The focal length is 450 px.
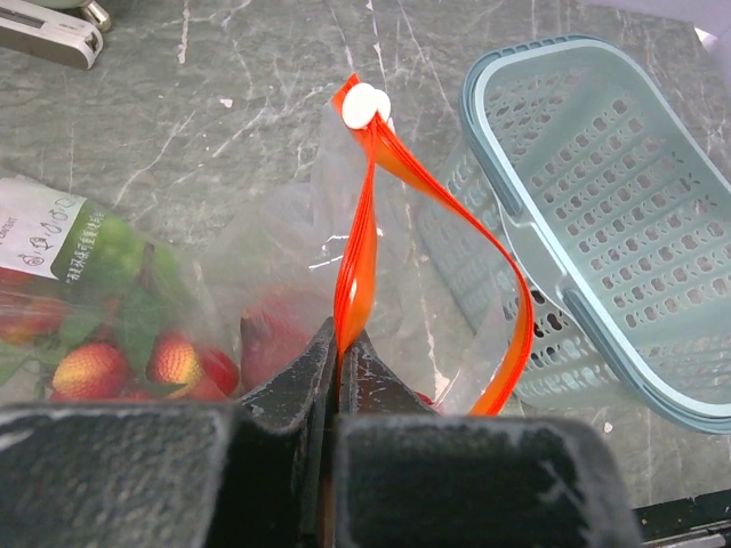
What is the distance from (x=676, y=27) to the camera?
2.467 feet

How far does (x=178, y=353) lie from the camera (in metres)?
0.266

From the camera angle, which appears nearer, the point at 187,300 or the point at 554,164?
the point at 187,300

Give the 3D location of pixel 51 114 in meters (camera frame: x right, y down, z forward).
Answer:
(-0.287, -0.149, 0.405)

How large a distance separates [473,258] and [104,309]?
0.916 ft

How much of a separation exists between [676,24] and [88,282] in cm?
95.6

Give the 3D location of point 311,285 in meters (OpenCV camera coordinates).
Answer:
(-0.046, 0.008, 0.385)

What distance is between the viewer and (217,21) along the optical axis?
496 mm

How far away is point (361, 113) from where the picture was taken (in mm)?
157

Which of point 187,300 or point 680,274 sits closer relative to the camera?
point 187,300

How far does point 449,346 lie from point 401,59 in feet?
1.176

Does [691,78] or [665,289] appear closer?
[665,289]

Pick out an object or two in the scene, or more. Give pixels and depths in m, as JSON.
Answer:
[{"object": "orange-red zipper", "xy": [363, 217], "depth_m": 0.130}, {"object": "basket", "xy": [537, 246], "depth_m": 0.286}, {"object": "white slider", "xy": [366, 105], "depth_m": 0.156}]

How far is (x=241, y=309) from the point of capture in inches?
14.46

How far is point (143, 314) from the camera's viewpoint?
0.936 feet

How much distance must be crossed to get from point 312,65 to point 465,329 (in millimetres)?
340

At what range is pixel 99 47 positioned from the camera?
17.13 inches

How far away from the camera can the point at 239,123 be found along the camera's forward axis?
1.488 feet
